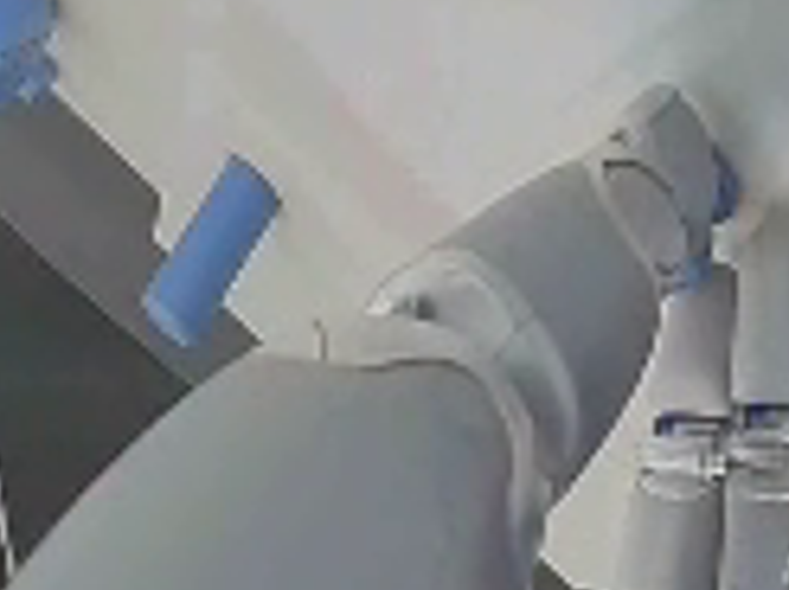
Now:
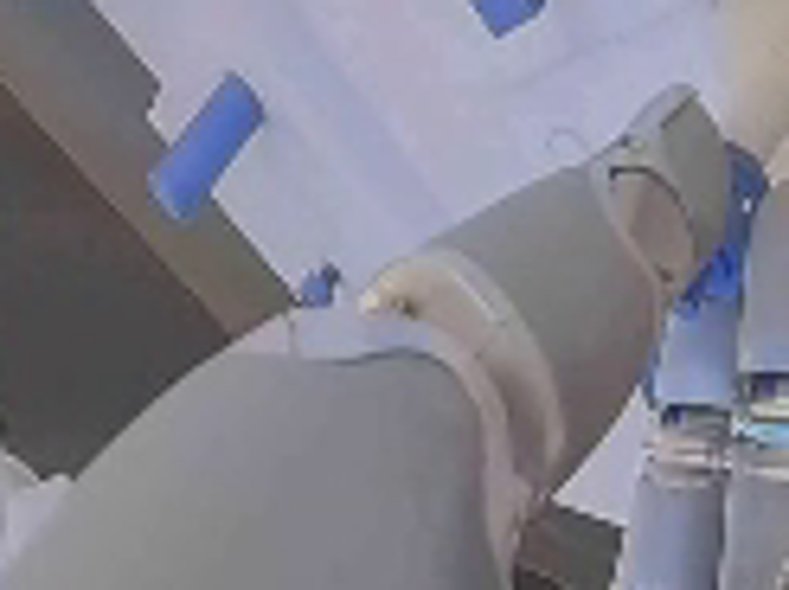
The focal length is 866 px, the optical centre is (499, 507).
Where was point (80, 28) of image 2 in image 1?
[70, 149]
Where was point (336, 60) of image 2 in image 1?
[361, 112]
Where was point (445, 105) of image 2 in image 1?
[512, 138]
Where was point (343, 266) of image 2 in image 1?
hidden
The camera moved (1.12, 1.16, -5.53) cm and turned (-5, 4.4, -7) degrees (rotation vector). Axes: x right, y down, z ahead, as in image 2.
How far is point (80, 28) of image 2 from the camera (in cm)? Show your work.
In image 1: (70, 149)
Lens distortion: too large to triangulate
Estimated depth ≈ 37.7 cm
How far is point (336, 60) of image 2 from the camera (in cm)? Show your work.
In image 1: (361, 112)
Lens distortion: too large to triangulate
Estimated depth ≈ 21.8 cm
